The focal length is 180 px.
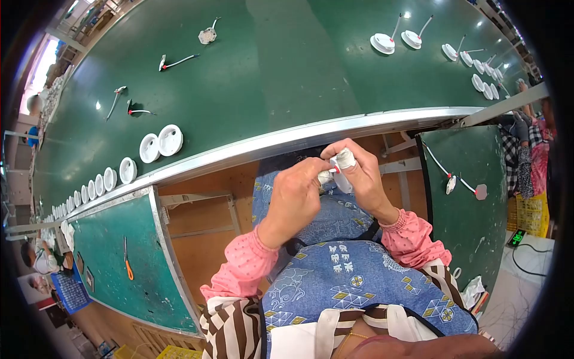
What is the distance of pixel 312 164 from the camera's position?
241 mm

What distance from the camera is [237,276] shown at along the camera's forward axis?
0.276m

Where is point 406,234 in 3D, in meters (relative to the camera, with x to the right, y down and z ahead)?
(0.226, 0.094, 0.268)

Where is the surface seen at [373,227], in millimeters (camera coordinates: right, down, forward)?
(220, 107, 395)

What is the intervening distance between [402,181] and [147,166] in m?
1.138

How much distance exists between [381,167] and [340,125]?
0.463 meters

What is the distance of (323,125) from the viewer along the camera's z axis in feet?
1.139

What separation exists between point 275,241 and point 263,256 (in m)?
0.035

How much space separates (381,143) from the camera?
96.9 centimetres

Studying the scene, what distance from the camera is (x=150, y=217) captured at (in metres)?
0.394

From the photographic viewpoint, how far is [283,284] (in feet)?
0.861

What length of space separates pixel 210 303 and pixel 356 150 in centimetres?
37.8

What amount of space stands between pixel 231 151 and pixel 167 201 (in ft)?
0.980

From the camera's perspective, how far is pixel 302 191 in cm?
23.0

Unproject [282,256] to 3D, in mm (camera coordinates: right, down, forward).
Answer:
(2, 174, 413)

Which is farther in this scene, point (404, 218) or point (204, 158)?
point (204, 158)

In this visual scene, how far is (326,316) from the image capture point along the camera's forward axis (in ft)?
0.568

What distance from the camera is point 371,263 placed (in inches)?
10.11

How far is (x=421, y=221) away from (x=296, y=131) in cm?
32.2

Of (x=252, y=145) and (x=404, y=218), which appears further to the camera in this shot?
(x=252, y=145)
